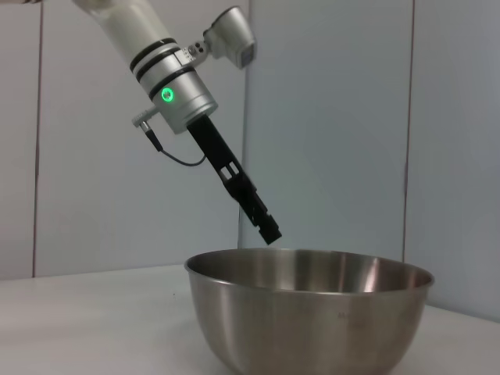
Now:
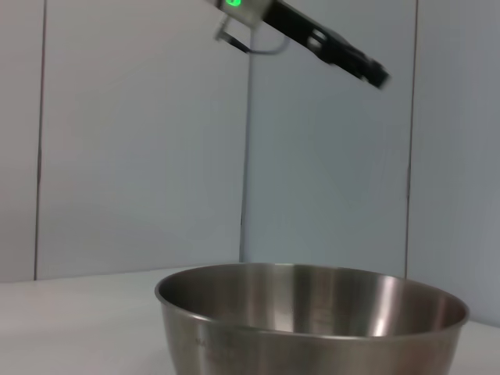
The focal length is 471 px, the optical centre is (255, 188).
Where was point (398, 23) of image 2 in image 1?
[395, 19]
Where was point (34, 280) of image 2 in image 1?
[34, 277]
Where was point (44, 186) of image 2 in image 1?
[42, 183]
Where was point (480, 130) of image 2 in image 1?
[477, 126]
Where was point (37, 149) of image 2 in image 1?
[35, 146]
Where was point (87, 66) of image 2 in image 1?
[85, 62]
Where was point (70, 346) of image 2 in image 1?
[70, 342]
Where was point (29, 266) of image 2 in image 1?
[27, 263]
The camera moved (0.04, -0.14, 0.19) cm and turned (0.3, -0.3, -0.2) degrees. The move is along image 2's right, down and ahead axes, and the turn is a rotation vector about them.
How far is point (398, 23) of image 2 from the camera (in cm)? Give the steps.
In image 1: (395, 19)
Lens distortion: small
Without the rotation = (395, 19) rotated by (-0.3, 0.3, 0.2) degrees = (398, 22)
Shift in y = 22 - 23 = -1 px, too small to triangulate
Depth: about 72.7 cm
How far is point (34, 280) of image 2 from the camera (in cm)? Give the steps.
In image 1: (34, 277)
Lens distortion: small
Without the rotation = (34, 277) rotated by (-0.3, 0.3, 0.2) degrees = (36, 279)
Shift in x = 36 - 34 = 2 px, too small to triangulate
Depth: about 76.4 cm
